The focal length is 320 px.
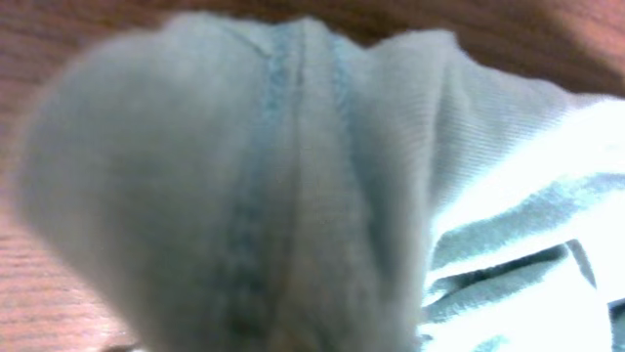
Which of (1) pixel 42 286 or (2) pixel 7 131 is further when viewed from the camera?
(1) pixel 42 286

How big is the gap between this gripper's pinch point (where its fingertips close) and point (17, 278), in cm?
7.1

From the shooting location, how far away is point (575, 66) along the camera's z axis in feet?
0.255

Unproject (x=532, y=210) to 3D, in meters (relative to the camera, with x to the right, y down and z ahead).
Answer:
(0.062, 0.010, 0.090)

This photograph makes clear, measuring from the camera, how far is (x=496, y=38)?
2.69 inches

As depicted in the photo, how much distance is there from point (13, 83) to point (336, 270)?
0.064 metres

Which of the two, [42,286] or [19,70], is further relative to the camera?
[42,286]

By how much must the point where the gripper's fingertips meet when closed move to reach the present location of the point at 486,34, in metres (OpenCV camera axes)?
(0.038, -0.064, -0.028)

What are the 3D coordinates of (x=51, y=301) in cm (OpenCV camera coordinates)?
(-6.4, 3.0, 7.6)

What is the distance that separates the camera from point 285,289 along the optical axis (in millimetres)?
68

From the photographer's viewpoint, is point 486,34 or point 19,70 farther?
point 486,34

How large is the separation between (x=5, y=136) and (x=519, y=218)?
0.385 feet

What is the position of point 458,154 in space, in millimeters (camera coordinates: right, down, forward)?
(31, -5, 69)

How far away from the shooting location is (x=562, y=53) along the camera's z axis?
0.244 ft

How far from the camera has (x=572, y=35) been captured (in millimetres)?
72

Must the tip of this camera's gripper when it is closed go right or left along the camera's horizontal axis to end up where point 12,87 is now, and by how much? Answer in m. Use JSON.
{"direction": "left", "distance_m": 0.045}

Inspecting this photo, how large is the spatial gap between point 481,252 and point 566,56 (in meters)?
0.054

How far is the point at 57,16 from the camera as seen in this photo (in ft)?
0.146

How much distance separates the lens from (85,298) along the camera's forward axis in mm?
78

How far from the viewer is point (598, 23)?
0.072 meters

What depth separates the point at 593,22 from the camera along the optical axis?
0.234ft

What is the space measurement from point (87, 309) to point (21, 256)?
2.3 centimetres
